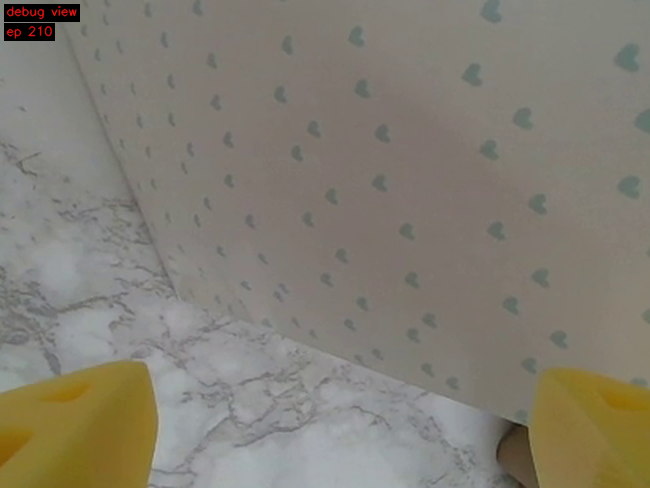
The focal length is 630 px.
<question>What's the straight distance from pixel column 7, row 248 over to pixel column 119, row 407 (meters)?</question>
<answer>0.120</answer>
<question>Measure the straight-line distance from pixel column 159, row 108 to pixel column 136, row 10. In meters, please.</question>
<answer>0.026</answer>
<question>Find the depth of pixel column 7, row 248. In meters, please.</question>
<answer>0.183</answer>
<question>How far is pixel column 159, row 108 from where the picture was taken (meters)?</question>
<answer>0.168</answer>
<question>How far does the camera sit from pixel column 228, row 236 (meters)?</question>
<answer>0.173</answer>
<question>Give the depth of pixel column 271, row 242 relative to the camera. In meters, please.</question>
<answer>0.161</answer>
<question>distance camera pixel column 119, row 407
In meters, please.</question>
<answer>0.083</answer>
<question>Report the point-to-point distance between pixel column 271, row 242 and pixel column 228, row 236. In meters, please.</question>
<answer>0.018</answer>
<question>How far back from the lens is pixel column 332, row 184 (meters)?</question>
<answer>0.143</answer>
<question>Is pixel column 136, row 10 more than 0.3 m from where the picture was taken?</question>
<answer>No</answer>
